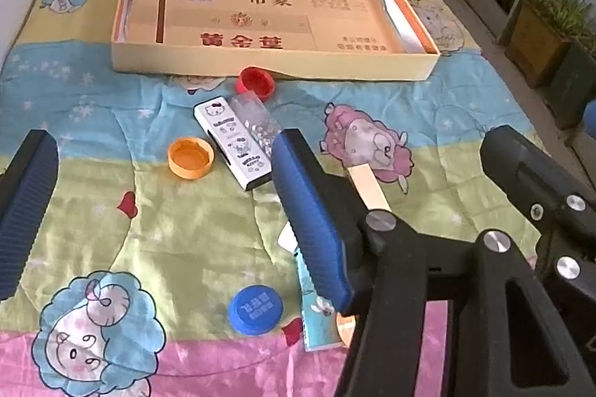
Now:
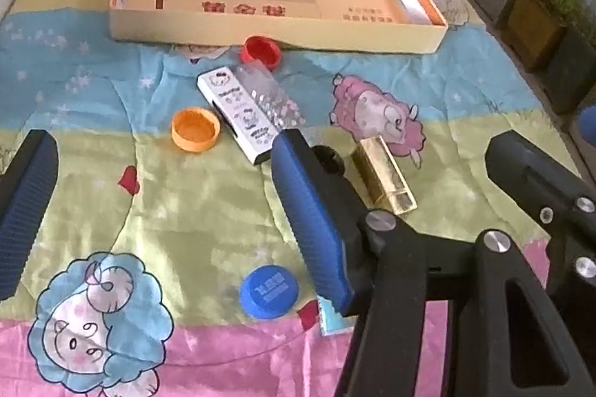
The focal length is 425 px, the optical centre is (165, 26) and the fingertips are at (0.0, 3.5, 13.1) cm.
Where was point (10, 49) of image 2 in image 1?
[17, 80]
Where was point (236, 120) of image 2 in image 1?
[229, 149]
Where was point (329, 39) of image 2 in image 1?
[323, 69]
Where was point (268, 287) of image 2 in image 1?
[254, 305]
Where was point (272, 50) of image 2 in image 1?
[267, 81]
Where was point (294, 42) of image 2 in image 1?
[289, 72]
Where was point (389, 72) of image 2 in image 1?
[380, 99]
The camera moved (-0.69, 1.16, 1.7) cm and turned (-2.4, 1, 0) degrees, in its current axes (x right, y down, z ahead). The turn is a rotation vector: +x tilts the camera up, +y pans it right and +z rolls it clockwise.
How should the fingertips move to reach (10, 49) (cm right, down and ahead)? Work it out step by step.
In image 1: (17, 80)
Lens distortion: too large to triangulate
Estimated depth ≈ 32.1 cm
Right of the camera ≈ -12.3 cm
Down from the camera ≈ 1.9 cm
From the fingertips = (right, down, depth) - fingertips = (-12.3, 1.9, 32.1) - (0.0, 3.5, 13.1) = (-12.3, -1.6, 19.0) cm
Would closing now pinch that exact spot? no
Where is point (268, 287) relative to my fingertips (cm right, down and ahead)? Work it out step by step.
In image 1: (254, 305)
Lens distortion: noticeable, but triangulation still works here
Corrected for the turn = (254, 305) rotated by (2.4, -1, 0) degrees = (244, 279)
Shift in x = 244 - 268 = -24 px
Pixels from centre = 244 - 165 = 79 px
Depth = (focal length × move right - pixels from centre × move ahead) / shift = (425 × (-0.69) - 79 × 1.7) / (-24) = (-293.25 - 134.3) / (-24) = -427.55 / (-24) = 17.8 cm
Right of the camera ≈ 5.2 cm
Down from the camera ≈ 13.0 cm
From the fingertips = (right, down, depth) - fingertips = (5.2, 13.0, 17.8) - (0.0, 3.5, 13.1) = (5.2, 9.5, 4.7) cm
Would closing now pinch that exact spot? no
